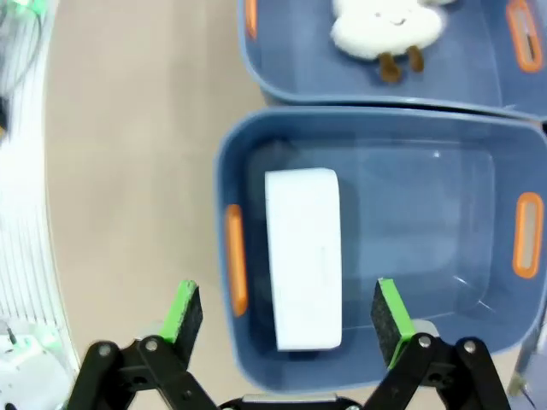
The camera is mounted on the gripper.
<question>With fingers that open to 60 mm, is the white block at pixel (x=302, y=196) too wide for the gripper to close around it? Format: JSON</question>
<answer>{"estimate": false}</answer>
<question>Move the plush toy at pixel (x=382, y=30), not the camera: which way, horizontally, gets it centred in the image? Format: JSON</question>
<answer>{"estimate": "left"}</answer>
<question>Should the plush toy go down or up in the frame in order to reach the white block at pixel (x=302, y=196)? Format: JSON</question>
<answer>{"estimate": "down"}</answer>
